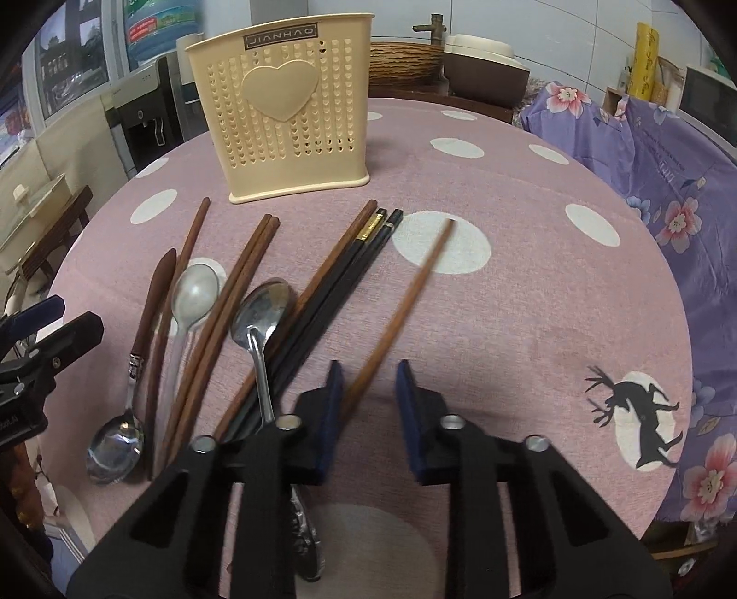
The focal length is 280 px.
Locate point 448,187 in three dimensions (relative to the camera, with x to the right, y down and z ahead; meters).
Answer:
(0.073, -0.101, 0.240)

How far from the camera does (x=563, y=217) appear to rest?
21.9 centimetres

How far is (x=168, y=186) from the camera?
28.1 centimetres

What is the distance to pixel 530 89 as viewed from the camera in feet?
1.86

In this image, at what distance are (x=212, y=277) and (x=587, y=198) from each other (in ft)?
1.28

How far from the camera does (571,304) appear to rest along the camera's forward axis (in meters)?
0.15

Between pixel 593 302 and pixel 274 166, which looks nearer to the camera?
pixel 593 302

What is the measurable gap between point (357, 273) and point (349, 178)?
11.7cm

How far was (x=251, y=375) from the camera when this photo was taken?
12.4 cm

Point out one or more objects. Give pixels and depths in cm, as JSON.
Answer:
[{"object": "black chopsticks", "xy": [341, 285], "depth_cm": 15.8}, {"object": "lone brown chopstick", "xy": [409, 300], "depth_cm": 15.8}]

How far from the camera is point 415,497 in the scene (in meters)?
0.09

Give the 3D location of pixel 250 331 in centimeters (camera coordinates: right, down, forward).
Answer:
(-6.0, 1.7, 13.3)

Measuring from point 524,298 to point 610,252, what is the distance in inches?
5.44

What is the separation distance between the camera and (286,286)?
0.502 ft

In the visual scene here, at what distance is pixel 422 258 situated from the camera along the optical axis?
17.9 cm

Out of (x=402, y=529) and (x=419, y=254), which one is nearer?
(x=402, y=529)

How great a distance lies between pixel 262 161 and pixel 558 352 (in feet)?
0.84

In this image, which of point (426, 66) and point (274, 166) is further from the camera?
point (426, 66)
